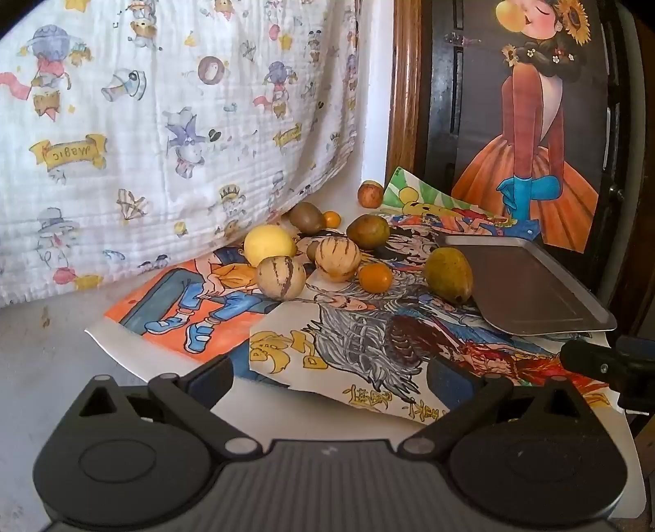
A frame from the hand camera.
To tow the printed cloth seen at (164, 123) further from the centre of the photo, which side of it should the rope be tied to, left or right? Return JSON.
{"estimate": "left"}
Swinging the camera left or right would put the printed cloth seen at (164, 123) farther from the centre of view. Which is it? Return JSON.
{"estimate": "right"}
